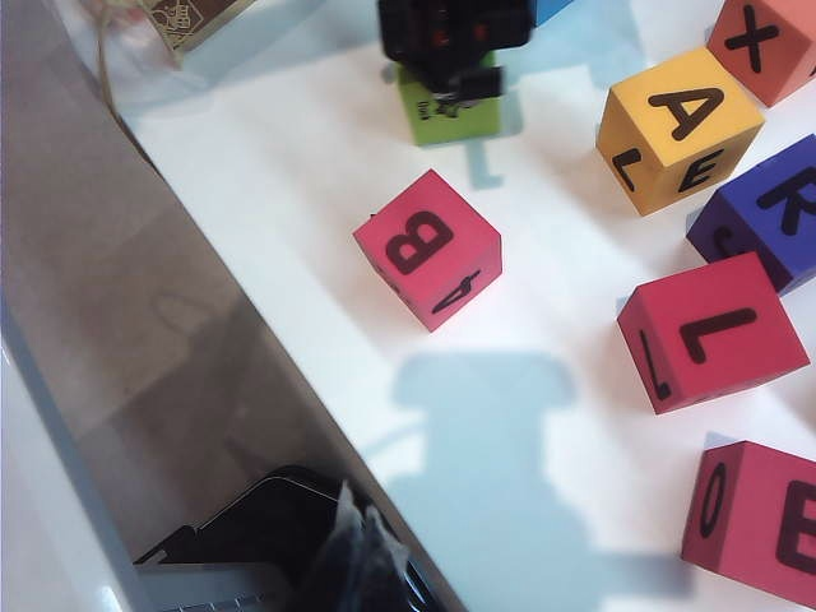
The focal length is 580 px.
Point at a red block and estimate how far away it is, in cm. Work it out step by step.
Pixel: (752, 515)
Edge pixels: (746, 582), (779, 451)
Size in the image = sqrt((779 - 746)^2 + (582 - 451)^2) = 135 px
True size ≈ 4.9 cm
Distance = focal length * true size / size in the image = 580 * 4.9 / 135 = 21.1 cm
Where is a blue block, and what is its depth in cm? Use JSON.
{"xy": [763, 211], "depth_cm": 24.9}
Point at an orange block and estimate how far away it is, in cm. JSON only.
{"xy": [763, 38], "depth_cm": 29.3}
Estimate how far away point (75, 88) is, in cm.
142.1
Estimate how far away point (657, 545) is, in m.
0.262
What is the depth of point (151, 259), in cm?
123.8
